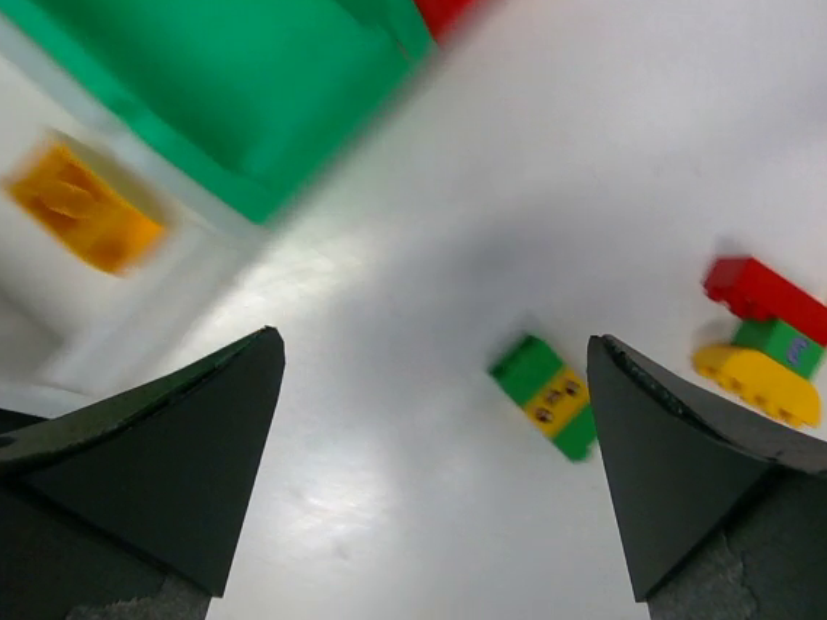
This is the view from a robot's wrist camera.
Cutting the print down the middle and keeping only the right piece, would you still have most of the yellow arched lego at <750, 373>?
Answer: yes
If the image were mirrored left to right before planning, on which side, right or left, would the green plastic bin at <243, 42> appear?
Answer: right
